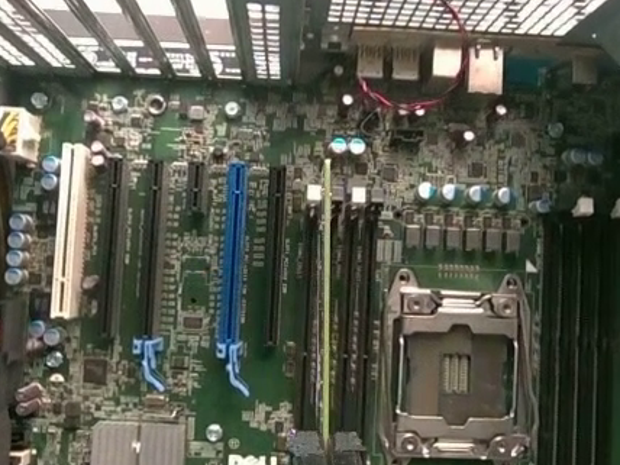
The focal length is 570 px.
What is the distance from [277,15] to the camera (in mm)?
213

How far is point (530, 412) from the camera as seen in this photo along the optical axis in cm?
29.2

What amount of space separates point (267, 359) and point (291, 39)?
15.5 cm

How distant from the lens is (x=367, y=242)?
293 millimetres

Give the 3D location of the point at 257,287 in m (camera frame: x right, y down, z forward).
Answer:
(-0.027, 0.028, 0.292)

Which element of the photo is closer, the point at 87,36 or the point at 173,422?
the point at 87,36

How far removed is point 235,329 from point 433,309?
101mm

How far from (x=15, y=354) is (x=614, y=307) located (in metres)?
0.303

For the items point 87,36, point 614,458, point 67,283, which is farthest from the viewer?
point 614,458

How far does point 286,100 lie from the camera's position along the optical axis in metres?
0.300

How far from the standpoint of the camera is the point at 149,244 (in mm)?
283

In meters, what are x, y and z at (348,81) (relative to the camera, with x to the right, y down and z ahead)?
(0.020, -0.079, 0.300)

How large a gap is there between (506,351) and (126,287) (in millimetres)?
197

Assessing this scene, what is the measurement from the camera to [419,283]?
296 mm

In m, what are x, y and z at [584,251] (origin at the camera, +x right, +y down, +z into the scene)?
(0.143, 0.010, 0.298)

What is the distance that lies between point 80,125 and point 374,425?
8.50 inches

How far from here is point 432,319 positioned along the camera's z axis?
0.941 feet

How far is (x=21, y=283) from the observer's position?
0.921ft

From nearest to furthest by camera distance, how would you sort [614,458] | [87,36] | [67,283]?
[87,36], [67,283], [614,458]

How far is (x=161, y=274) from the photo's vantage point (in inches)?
11.37

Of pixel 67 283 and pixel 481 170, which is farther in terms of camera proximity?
pixel 481 170

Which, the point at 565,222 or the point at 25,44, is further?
the point at 565,222

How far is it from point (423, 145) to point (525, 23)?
7.5cm
